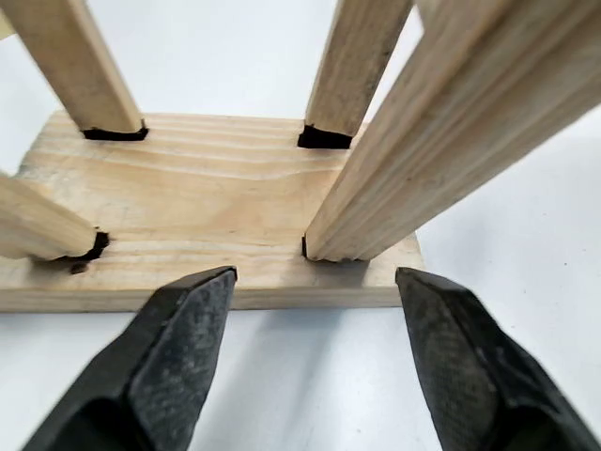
camera depth of pixel (16, 286)	120 mm
depth of pixel (231, 205)	152 mm
pixel (302, 330) observed depth	149 mm
distance between pixel (357, 423) and pixel (177, 238)	122 mm
pixel (111, 73) → pixel (231, 205) length	96 mm
